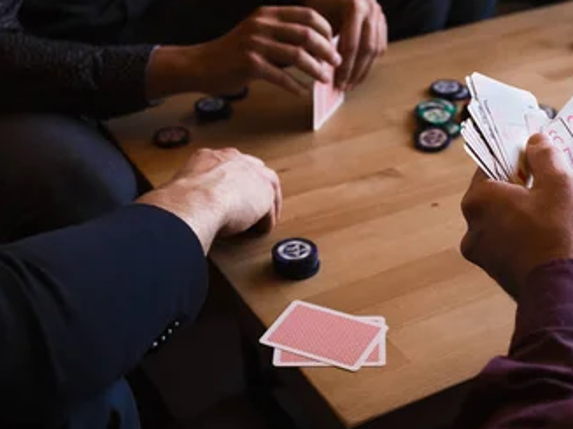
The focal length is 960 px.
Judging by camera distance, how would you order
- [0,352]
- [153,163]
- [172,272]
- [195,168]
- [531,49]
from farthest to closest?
[531,49] > [153,163] > [195,168] > [172,272] > [0,352]

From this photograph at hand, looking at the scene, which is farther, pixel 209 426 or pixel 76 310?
pixel 209 426

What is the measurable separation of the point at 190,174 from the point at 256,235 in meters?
0.12

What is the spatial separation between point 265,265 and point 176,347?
0.85 metres

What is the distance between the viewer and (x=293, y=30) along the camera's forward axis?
151cm

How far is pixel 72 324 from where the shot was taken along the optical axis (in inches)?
35.8

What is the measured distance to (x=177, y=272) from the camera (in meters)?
1.03

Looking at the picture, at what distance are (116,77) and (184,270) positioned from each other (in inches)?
24.2

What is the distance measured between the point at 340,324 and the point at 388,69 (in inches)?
30.2

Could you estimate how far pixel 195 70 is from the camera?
1.56 metres

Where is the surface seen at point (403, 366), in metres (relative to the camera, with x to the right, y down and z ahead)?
(0.13, 0.17, 1.04)

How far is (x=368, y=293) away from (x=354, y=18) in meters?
0.65

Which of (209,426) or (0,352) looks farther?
(209,426)

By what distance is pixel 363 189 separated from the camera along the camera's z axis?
1385 millimetres

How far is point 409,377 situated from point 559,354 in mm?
269

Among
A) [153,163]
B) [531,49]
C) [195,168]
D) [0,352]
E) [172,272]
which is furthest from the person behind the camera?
[531,49]

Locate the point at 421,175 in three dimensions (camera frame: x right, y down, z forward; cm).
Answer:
(20, -6, 141)

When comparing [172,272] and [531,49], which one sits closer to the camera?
[172,272]

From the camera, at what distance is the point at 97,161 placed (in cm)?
153

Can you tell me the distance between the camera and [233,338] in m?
2.04

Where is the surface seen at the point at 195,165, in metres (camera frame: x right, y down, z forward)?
(-0.12, -0.06, 1.27)

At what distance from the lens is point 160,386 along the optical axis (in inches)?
75.7

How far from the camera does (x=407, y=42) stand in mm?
1845
